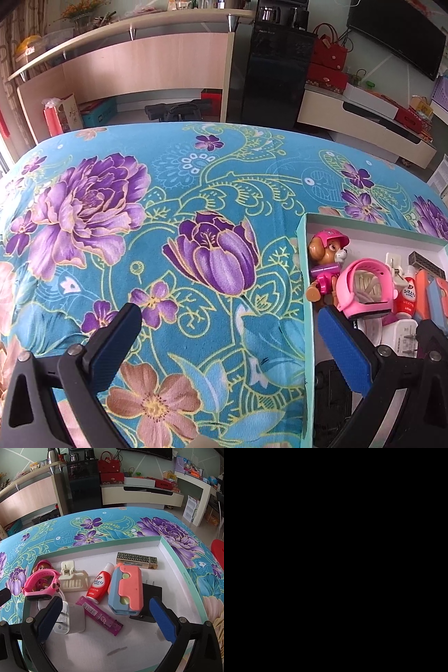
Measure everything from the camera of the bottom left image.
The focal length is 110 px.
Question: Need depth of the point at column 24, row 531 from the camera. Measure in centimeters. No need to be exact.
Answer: 32

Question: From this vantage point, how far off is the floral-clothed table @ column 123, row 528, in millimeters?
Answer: 294

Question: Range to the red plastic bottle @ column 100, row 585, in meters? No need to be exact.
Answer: 0.16

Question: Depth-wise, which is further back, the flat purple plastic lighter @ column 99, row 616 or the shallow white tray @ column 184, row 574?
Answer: shallow white tray

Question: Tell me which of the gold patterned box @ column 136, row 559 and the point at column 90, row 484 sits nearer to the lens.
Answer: gold patterned box @ column 136, row 559

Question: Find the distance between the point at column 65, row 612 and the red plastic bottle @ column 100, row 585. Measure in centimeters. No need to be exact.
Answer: 7

